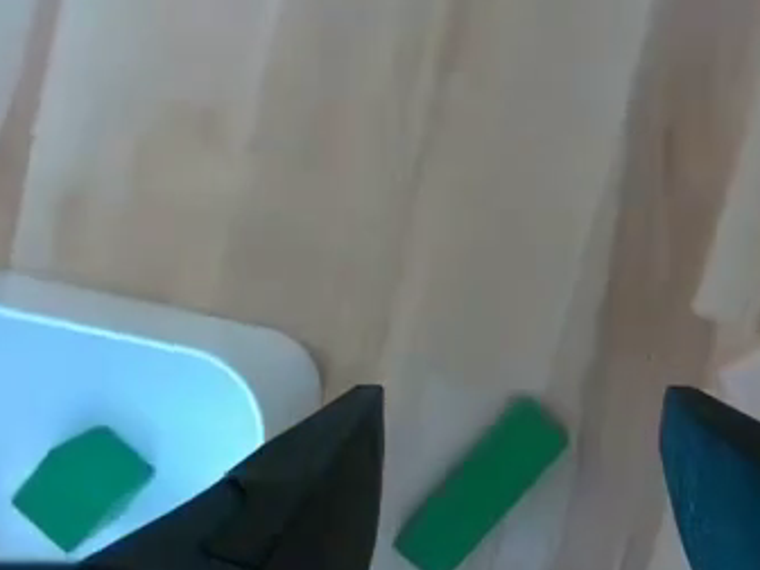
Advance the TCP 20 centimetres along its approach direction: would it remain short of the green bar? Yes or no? no
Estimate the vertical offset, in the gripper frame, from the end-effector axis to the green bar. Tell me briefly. Shift 10.3 centimetres down to line up.
